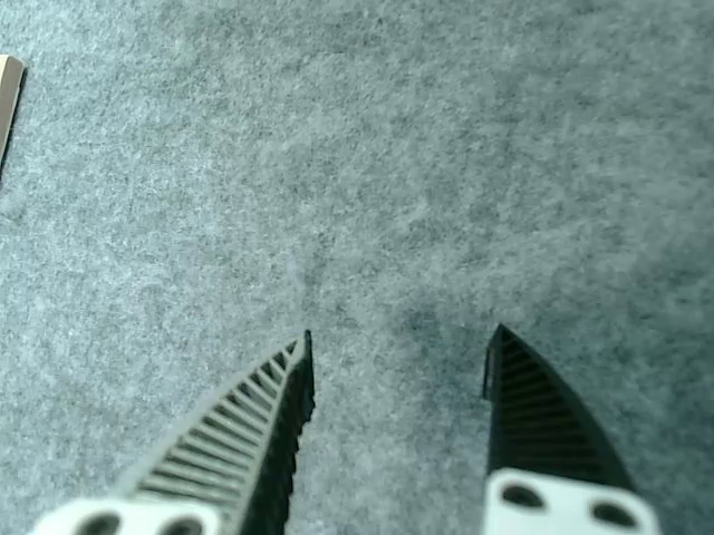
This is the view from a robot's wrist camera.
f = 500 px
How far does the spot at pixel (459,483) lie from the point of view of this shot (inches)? I'd estimate 5.4 inches.
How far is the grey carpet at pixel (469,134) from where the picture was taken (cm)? Estimated at 14.9 centimetres.
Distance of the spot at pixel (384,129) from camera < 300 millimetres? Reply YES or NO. YES.
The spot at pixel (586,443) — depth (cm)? Depth: 8.0 centimetres.
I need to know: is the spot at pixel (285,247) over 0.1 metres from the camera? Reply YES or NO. YES.
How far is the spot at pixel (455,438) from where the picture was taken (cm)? About 13.9 centimetres.
